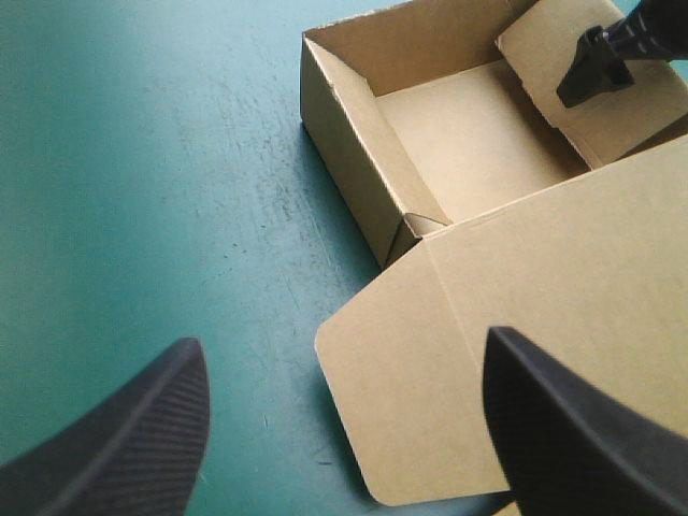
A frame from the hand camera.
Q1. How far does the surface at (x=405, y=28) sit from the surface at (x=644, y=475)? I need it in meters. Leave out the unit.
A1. 0.45

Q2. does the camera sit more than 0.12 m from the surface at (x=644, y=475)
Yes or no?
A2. no

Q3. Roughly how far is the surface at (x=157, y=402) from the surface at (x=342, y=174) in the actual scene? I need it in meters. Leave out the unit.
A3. 0.37

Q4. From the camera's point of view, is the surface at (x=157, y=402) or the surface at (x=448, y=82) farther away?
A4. surface at (x=448, y=82)

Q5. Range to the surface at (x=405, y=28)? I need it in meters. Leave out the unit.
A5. 0.46

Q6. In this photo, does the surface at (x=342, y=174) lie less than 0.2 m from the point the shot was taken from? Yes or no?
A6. no

